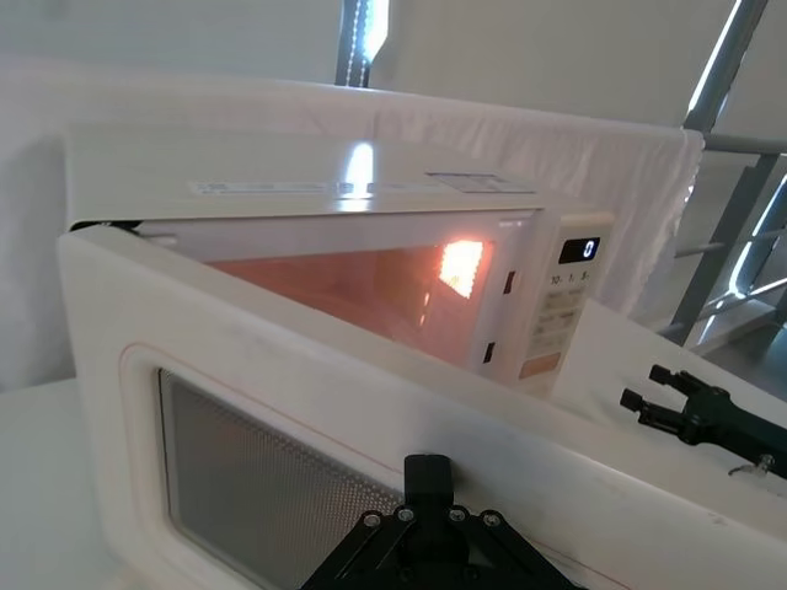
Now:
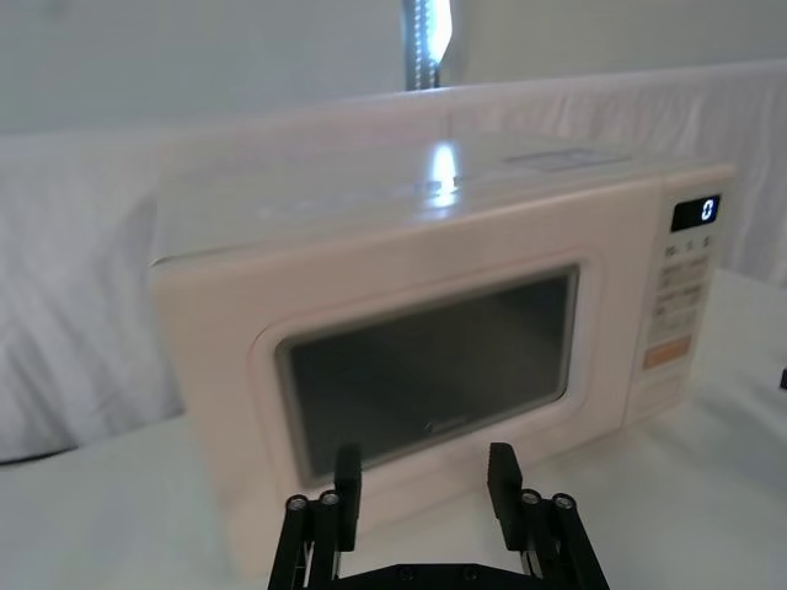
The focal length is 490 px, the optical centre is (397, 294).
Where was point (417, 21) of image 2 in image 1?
[356, 17]
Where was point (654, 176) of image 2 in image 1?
[552, 213]
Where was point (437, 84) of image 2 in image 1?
[366, 82]
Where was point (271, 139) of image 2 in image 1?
[194, 106]
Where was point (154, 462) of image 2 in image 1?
[18, 430]
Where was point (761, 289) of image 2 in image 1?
[618, 318]
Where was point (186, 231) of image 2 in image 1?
[108, 194]
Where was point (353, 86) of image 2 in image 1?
[283, 66]
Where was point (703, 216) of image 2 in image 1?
[585, 254]
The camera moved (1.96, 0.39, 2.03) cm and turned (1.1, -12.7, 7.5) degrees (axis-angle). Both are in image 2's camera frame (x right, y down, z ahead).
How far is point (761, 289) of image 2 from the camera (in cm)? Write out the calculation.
Match in image 1: (618, 318)
Lens distortion: small
Without the rotation = (618, 318) rotated by (-1.1, 12.7, -7.5) degrees = (768, 291)
Parallax in x = 768 - 761 = 7 px, too small to triangulate
Depth by eye: about 72.3 cm
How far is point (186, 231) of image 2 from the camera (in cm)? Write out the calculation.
Match in image 1: (108, 194)
Lens distortion: small
Without the rotation = (108, 194) rotated by (-1.1, 12.7, -7.5) degrees = (231, 241)
Parallax in x = 231 - 186 = 45 px
Pixels from centre = 231 - 397 = -166 px
Depth = (focal length * move right - pixels from centre * move ahead) / parallax = (490 * 1.96 - (-166) * 2.03) / 45 = (960.4 - (-336.98)) / 45 = 1297.38 / 45 = 28.8 cm
